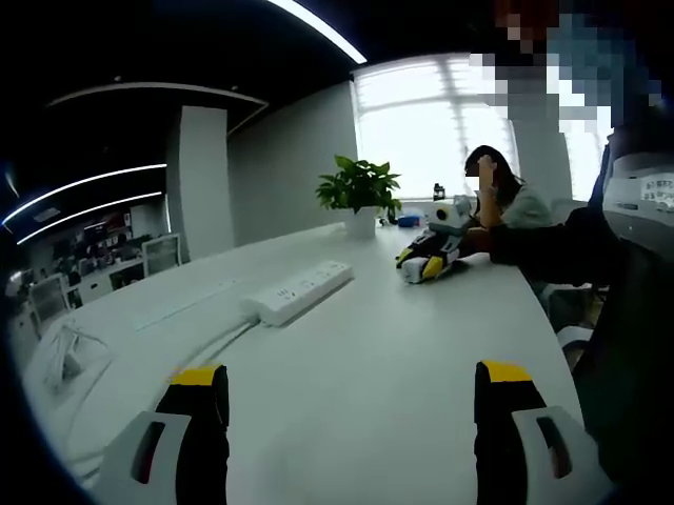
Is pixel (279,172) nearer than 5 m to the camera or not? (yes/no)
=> Yes.
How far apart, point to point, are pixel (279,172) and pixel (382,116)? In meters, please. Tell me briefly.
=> Looks like 1.63 m.
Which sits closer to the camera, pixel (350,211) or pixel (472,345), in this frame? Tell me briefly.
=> Pixel (472,345), by the look of it.
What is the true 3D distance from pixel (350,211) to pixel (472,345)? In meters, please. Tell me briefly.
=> Straight line: 0.80 m.
